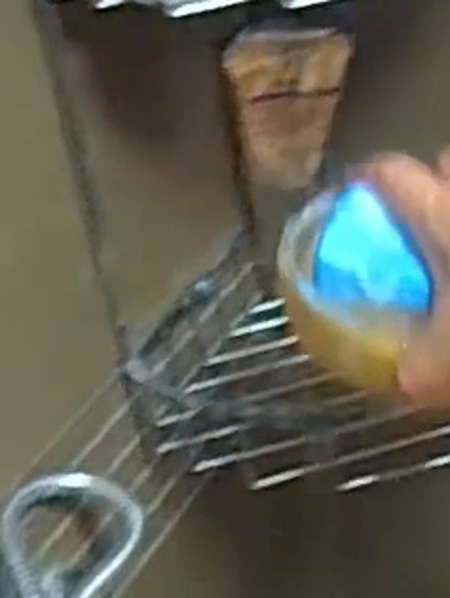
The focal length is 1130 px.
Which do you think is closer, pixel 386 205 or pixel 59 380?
pixel 386 205

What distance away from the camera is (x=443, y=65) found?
66.2 centimetres

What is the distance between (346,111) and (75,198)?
0.197 meters

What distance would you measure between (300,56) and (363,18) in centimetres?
4.4

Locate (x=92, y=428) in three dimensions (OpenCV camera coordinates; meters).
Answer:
(-0.077, 0.074, 0.667)

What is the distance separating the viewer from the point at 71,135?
574mm

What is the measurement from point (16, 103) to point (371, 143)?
0.253 metres

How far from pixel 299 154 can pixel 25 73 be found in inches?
8.75

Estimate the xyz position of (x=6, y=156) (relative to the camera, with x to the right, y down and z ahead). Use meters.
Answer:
(-0.105, -0.069, 0.544)

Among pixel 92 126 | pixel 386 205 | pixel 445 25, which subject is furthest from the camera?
pixel 445 25

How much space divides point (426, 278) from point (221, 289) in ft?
0.935

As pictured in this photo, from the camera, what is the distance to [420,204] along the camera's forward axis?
0.476 m

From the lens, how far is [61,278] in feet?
1.984

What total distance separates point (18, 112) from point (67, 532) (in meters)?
0.262

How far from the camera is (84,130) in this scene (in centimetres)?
57.8

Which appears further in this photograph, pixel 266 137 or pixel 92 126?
pixel 266 137

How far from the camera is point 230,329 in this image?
77.0 cm

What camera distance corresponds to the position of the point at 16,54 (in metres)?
0.522

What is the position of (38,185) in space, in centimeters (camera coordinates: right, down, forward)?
(-9.4, -5.8, 56.9)

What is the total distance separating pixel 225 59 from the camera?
0.678 m

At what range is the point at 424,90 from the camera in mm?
673

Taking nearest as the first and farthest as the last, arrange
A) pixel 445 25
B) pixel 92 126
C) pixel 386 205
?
pixel 386 205 < pixel 92 126 < pixel 445 25
